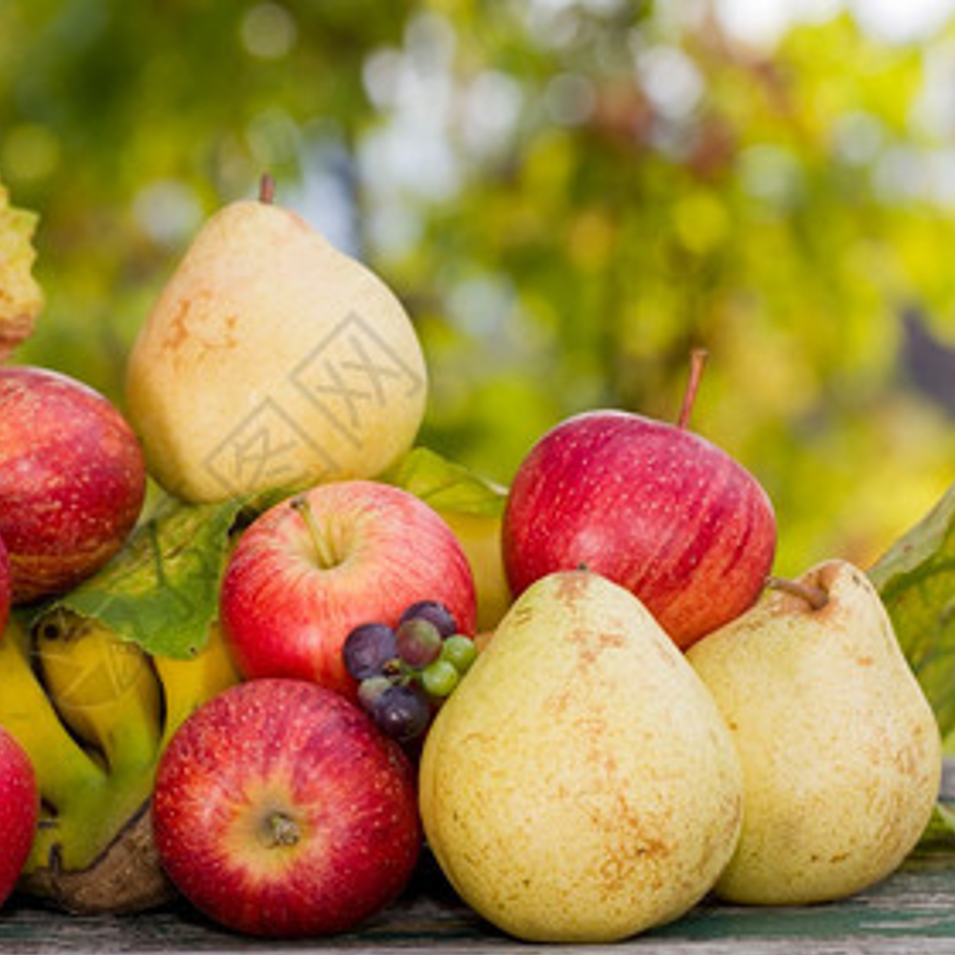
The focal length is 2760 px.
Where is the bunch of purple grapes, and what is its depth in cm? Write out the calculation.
Position in the image: (407, 666)
Endpoints: (376, 724), (441, 605)
Size in the image = sqrt((441 - 376)^2 + (724 - 605)^2) = 136 px
Actual size ≈ 3.6 cm
Depth = focal length * actual size / size in the image = 2760 * 3.6 / 136 = 73.1 cm
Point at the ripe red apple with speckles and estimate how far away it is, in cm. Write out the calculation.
Position in the image: (642, 516)
Endpoints: (516, 475), (772, 561)
Size in the image = sqrt((772 - 516)^2 + (561 - 475)^2) = 270 px
Actual size ≈ 7.5 cm
Depth = focal length * actual size / size in the image = 2760 * 7.5 / 270 = 76.7 cm
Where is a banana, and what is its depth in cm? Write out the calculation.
Position in the image: (93, 748)
Endpoints: (80, 615), (104, 908)
Size in the image = sqrt((104 - 80)^2 + (908 - 615)^2) = 294 px
Actual size ≈ 8.5 cm
Depth = focal length * actual size / size in the image = 2760 * 8.5 / 294 = 79.8 cm
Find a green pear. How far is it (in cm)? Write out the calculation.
Position in the image: (581, 772)
Endpoints: (571, 574), (588, 939)
Size in the image = sqrt((588 - 571)^2 + (939 - 574)^2) = 365 px
Actual size ≈ 9.2 cm
Depth = focal length * actual size / size in the image = 2760 * 9.2 / 365 = 69.6 cm
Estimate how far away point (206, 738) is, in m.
0.73
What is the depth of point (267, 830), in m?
0.72
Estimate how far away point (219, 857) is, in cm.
71.7
